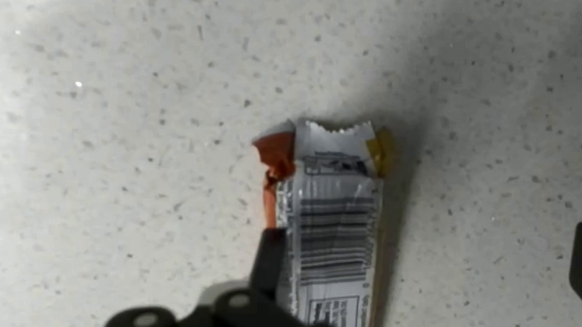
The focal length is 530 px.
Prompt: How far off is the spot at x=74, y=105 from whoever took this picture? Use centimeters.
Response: 18.0 centimeters

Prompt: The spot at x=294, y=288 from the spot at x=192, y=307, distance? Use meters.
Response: 0.051 meters

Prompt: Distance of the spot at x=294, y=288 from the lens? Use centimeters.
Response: 17.9 centimeters

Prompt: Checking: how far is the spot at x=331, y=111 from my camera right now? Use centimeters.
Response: 17.9 centimeters

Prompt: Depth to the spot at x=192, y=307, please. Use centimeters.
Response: 20.7 centimeters

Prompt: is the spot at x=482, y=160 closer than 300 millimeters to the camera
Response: yes

